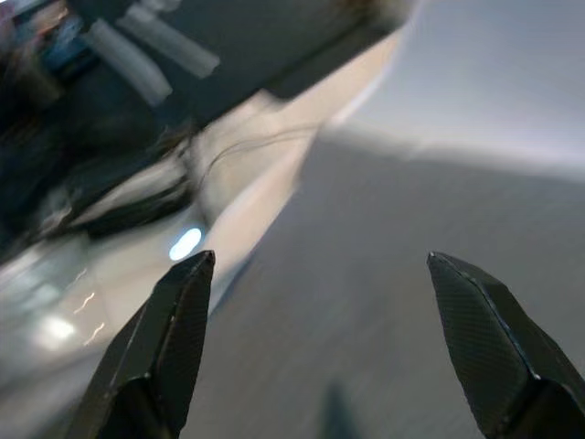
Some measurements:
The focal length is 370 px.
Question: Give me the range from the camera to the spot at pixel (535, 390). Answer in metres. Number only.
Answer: 0.067

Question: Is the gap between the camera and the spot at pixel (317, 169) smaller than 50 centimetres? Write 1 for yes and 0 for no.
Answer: 1

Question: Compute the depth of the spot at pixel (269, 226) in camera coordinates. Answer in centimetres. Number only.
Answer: 38.3

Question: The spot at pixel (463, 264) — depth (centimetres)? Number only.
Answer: 9.7

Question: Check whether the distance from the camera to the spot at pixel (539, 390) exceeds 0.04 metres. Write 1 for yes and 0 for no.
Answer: 1

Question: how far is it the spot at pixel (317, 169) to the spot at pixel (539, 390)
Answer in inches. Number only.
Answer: 13.6

